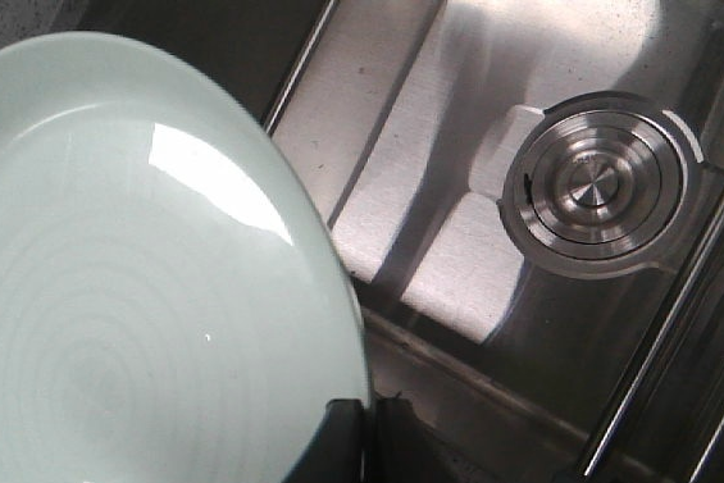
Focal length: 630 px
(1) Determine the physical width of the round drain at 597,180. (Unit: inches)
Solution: I'd estimate 4.4 in.
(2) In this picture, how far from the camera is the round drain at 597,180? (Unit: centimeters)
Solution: 44.1 cm from the camera.
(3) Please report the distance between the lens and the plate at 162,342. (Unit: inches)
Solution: About 6.1 in from the camera.
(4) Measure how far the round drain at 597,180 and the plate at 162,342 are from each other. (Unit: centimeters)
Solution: Best guess: 36.5 cm.
